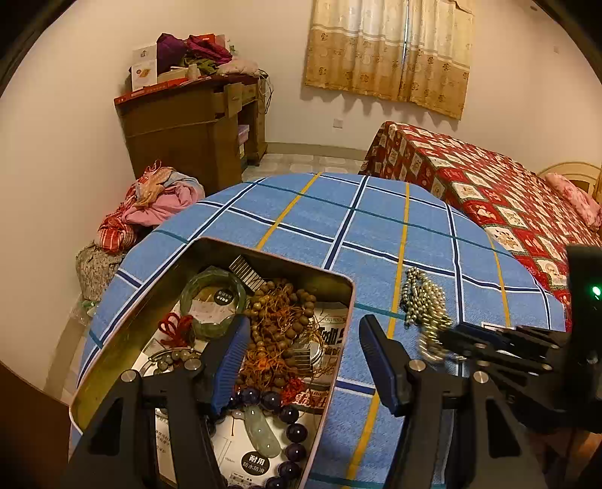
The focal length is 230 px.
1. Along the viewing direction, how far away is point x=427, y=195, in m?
Approx. 0.37 meters
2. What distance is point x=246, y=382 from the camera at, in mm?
Approx. 137 millimeters
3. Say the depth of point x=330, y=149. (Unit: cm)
Approx. 204 centimeters
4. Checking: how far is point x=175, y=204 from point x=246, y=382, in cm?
Approx. 102 centimeters
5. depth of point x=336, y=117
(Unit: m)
Approx. 1.81 meters
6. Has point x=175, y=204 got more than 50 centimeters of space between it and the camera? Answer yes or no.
Yes
